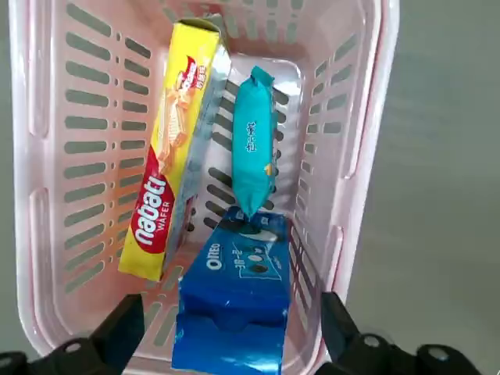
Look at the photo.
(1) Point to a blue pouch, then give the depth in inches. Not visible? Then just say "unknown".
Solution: (234, 313), 6 in
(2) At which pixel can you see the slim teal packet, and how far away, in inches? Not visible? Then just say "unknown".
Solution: (255, 152), 11 in
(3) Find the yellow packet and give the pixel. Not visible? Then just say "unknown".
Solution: (167, 192)
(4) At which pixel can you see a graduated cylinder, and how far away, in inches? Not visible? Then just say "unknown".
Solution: unknown
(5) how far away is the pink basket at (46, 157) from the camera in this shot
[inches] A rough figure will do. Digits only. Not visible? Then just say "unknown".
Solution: 7
